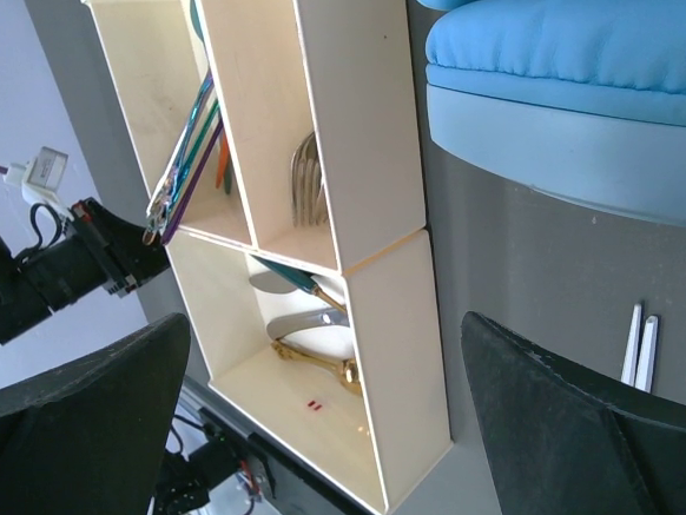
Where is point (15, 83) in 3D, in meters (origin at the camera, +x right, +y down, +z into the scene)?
(-0.511, -0.272, 0.704)

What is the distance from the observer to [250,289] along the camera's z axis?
450mm

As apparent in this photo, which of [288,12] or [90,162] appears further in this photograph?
[90,162]

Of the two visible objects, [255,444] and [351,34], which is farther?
[255,444]

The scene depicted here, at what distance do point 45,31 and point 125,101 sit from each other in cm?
42.6

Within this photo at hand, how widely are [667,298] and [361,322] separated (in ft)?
0.437

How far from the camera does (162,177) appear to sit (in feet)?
1.135

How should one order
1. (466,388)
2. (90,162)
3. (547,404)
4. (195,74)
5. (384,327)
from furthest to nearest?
(90,162)
(195,74)
(466,388)
(384,327)
(547,404)

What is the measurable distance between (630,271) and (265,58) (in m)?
0.209

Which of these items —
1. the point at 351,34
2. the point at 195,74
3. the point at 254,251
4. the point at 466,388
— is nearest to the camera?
the point at 351,34

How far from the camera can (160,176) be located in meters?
0.369

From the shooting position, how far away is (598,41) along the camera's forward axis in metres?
0.094

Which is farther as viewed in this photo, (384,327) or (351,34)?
(384,327)

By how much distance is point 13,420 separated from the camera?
0.220ft

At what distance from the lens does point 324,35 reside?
191 millimetres

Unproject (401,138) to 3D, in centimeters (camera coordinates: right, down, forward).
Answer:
(3.0, -6.1, 23.7)

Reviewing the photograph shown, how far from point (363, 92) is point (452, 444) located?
24.6cm

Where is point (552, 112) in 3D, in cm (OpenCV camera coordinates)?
(4.9, -3.4, 10.7)

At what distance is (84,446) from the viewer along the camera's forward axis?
85mm

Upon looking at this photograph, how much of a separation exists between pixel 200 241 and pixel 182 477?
0.402 metres

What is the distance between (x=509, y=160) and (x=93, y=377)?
111mm

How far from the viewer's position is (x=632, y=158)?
0.320 ft

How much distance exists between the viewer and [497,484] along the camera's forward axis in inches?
4.63
